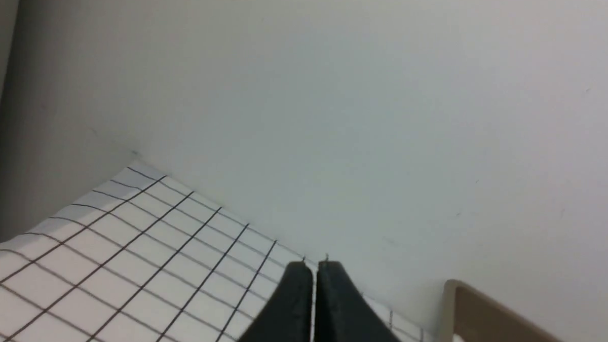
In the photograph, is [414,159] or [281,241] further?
[281,241]

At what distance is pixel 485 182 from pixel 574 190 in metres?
0.09

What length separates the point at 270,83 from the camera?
1.624 feet

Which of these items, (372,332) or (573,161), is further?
(573,161)

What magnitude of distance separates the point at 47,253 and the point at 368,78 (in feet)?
1.13

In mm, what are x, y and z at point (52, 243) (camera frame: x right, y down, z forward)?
(-226, 66, 414)

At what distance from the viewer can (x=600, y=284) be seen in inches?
20.73

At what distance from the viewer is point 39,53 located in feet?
1.75

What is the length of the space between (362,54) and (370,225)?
19.8cm

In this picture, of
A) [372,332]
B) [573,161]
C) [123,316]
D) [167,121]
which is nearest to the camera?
[372,332]

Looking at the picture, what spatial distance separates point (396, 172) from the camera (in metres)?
0.51

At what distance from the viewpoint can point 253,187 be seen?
1.804 feet

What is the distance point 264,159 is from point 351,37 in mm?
168

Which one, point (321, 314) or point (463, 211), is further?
point (463, 211)

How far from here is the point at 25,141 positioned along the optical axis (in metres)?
0.59

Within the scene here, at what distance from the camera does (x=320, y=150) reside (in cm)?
51.4

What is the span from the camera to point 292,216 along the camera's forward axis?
555 millimetres

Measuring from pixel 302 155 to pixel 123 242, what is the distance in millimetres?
209

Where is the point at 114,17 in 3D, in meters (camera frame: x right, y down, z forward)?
(-0.205, -0.166, 0.502)

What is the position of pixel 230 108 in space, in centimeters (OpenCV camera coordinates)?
(-8.3, -7.0, 51.5)

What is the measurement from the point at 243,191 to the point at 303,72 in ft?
0.54

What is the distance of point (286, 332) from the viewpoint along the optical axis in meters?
0.08

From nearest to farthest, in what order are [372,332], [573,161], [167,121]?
[372,332]
[573,161]
[167,121]
